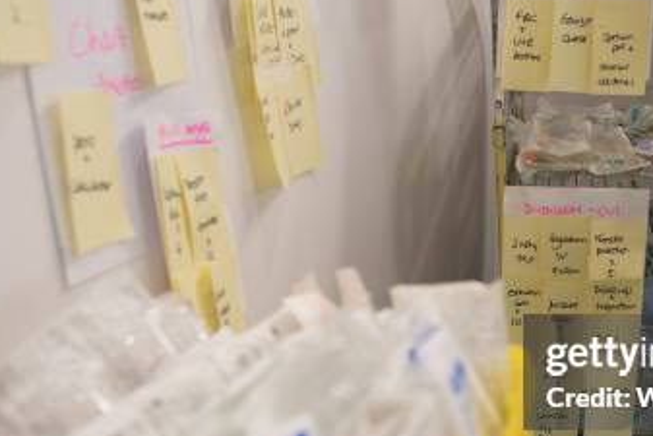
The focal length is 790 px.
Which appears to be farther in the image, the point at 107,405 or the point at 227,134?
the point at 227,134

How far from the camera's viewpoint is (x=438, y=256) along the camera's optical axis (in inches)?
67.4

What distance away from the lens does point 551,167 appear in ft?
4.11

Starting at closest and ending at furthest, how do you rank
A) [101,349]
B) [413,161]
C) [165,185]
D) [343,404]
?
[343,404]
[101,349]
[165,185]
[413,161]

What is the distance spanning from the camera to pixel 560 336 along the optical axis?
1.35 m

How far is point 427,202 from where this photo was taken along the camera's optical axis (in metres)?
1.62

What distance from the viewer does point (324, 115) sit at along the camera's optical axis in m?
1.07

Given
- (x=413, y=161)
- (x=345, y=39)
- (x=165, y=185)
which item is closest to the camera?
(x=165, y=185)

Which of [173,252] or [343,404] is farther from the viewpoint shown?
[173,252]

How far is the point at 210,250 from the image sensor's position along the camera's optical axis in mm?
731

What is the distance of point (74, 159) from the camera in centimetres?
58

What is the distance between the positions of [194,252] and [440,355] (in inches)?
12.3

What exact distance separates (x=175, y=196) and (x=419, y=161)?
0.93m

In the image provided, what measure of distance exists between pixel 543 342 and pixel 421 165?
44 cm

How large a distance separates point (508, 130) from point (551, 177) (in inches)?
4.8

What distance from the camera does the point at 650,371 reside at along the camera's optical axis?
1.31m

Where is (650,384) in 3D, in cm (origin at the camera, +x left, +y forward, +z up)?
(-57, 133, -30)

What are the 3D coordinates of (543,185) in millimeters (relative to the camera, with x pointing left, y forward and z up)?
(-396, 1403, 60)

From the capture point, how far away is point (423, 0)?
152cm

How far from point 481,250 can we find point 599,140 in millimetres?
827

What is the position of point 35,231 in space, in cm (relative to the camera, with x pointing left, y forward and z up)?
(20, 56, -1)

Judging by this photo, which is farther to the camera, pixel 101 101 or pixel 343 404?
pixel 101 101

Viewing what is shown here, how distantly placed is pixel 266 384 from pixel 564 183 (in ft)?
3.61
